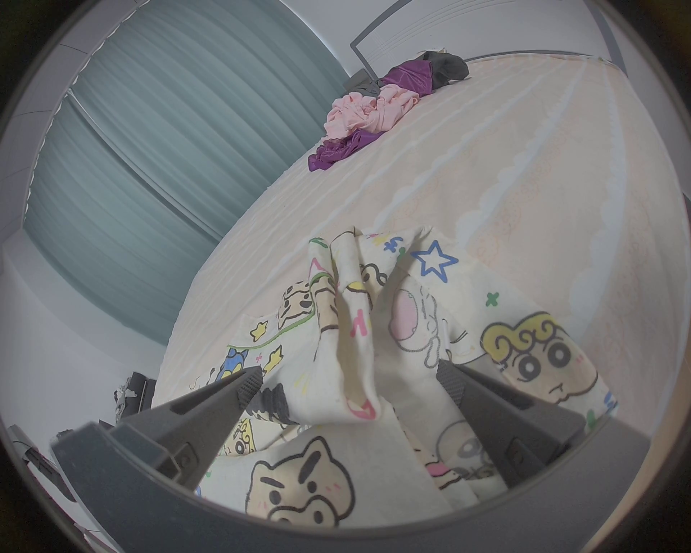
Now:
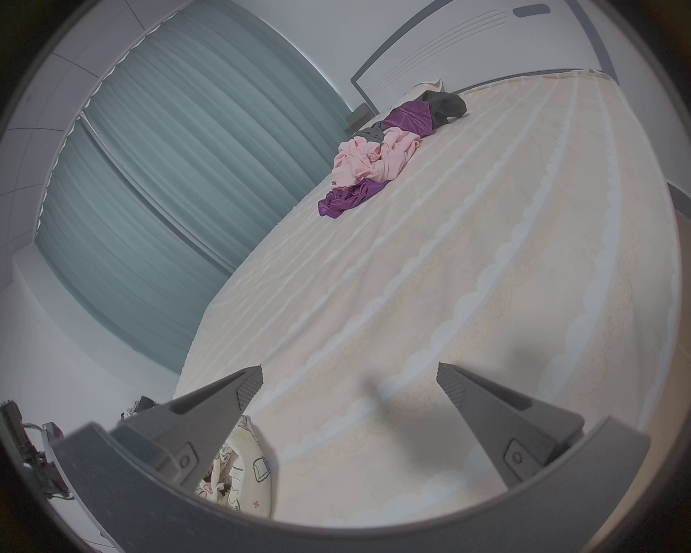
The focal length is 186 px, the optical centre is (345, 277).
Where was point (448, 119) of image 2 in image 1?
[449, 81]
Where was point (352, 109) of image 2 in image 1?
[350, 75]
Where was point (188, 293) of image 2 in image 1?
[176, 264]
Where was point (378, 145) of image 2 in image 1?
[374, 99]
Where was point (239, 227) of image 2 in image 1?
[228, 194]
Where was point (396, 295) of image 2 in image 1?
[386, 222]
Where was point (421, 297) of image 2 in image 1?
[415, 220]
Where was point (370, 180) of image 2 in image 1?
[363, 130]
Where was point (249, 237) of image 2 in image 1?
[239, 205]
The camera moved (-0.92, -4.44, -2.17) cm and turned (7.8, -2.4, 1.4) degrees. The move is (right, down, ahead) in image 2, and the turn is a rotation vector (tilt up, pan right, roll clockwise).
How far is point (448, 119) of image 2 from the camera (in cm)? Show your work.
Match in image 1: (449, 81)
Lens distortion: too large to triangulate
Depth by eye ≈ 41.6 cm
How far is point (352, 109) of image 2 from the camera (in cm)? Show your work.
Match in image 1: (350, 75)
Lens distortion: too large to triangulate
Depth by eye ≈ 129.1 cm
